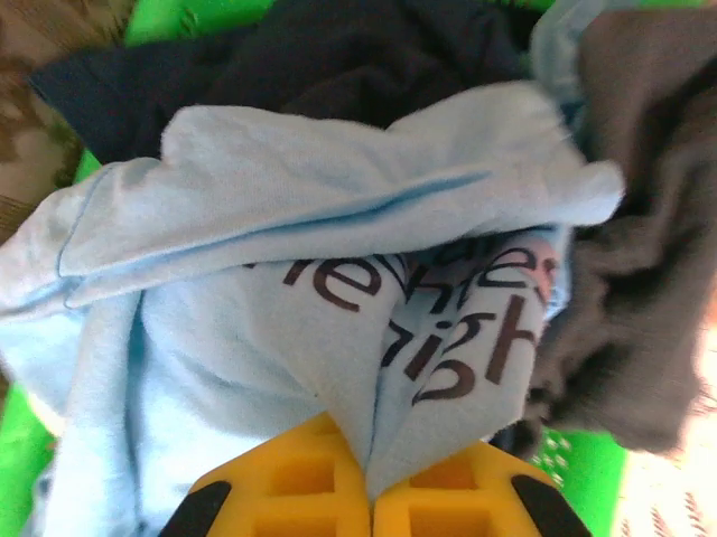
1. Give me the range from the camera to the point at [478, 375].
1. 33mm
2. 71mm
2
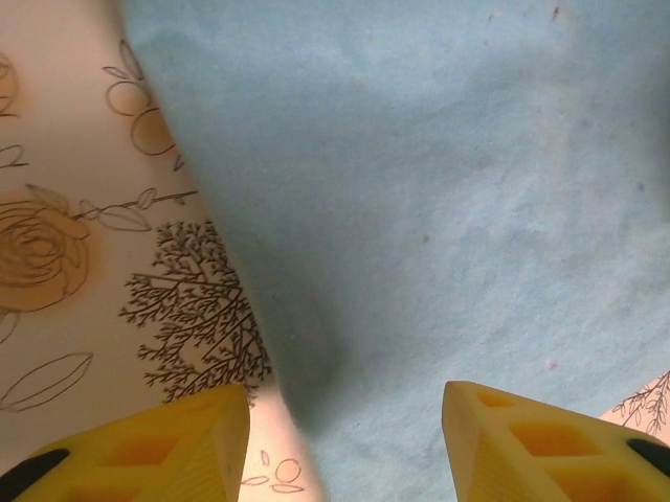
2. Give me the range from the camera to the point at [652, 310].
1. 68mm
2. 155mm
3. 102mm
2
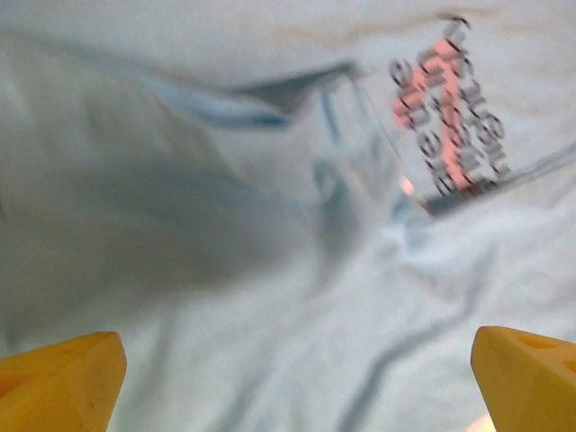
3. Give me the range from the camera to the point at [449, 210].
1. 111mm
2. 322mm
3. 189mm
3
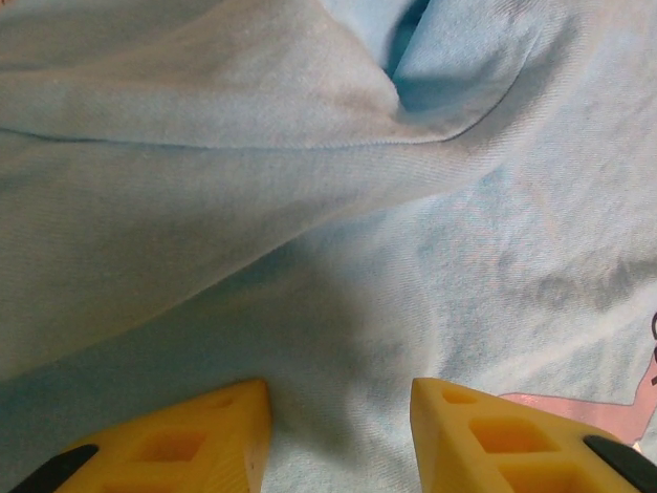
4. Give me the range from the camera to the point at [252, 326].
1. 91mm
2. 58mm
1
